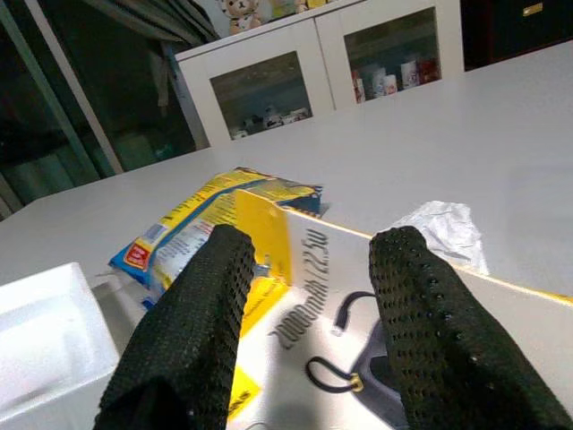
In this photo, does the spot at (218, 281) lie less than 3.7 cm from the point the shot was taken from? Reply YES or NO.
NO.
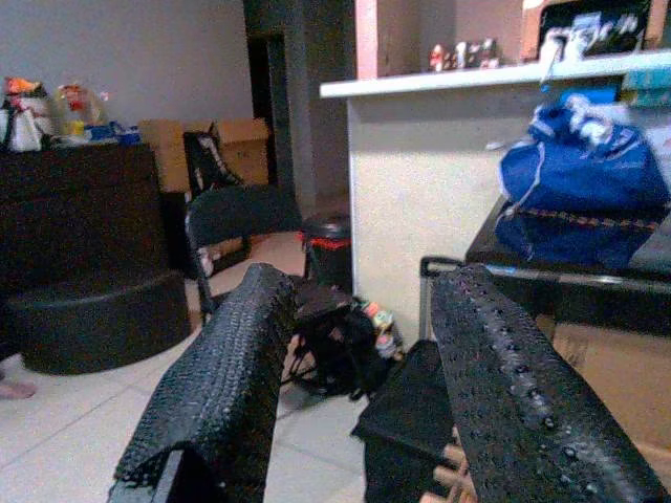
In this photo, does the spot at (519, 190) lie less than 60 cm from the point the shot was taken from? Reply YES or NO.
NO.
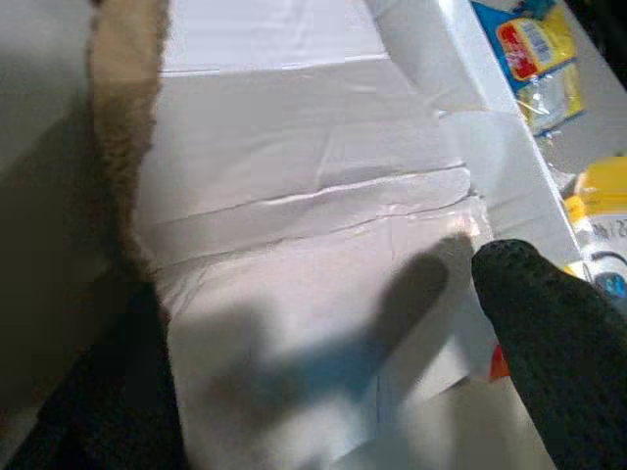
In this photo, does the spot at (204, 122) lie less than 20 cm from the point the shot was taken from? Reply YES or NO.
YES.
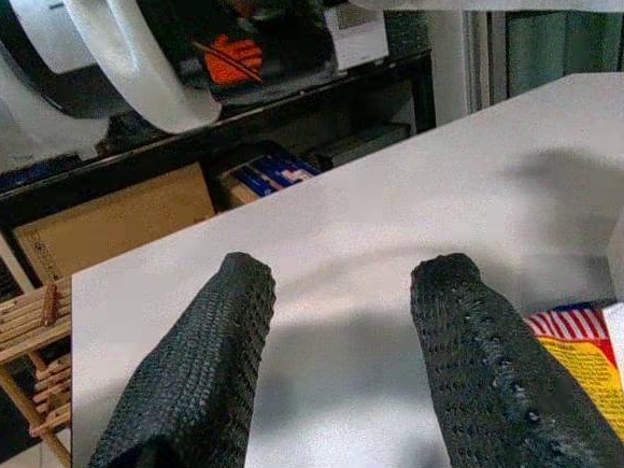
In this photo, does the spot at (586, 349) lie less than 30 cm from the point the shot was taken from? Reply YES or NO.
YES.
